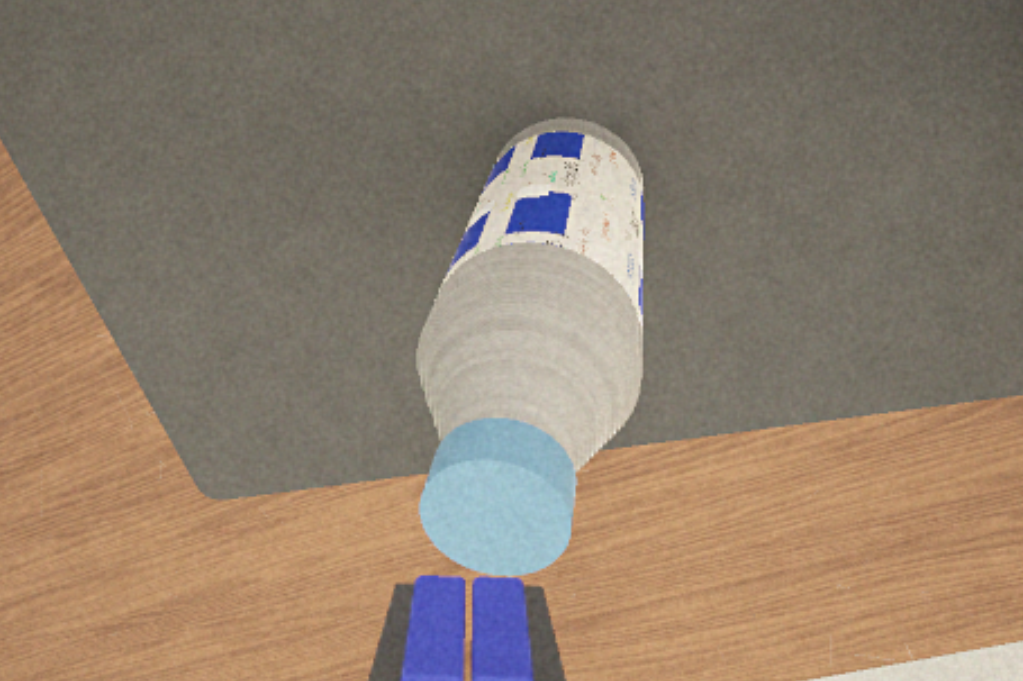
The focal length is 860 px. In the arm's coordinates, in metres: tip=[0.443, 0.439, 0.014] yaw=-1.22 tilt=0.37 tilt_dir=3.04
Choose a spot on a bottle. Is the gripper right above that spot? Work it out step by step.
Bottle: pixel (533, 344)
Spot straight below the gripper: (503, 484)
Offset right in the picture: about 0.002 m
Offset up in the picture: about 0.010 m
Picture right, in the arm's axes = (cos(yaw), sin(yaw)) = (cos(-1.22), sin(-1.22)) = (0.344, -0.939)
Picture up, in the arm's axes = (-sin(yaw), cos(yaw)) = (0.939, 0.344)
Move = offset right * picture right + offset up * picture up = 0.002 * (0.344, -0.939) + 0.010 * (0.939, 0.344) = (0.010, 0.002) m
Goal = tip + move = (0.443, 0.439) + (0.010, 0.002) = (0.453, 0.441) m
Length of the move = sqrt(0.010^2 + 0.002^2) = 0.010 m
Lined up (within 0.02 m)? 0.010 < 0.02, so yes
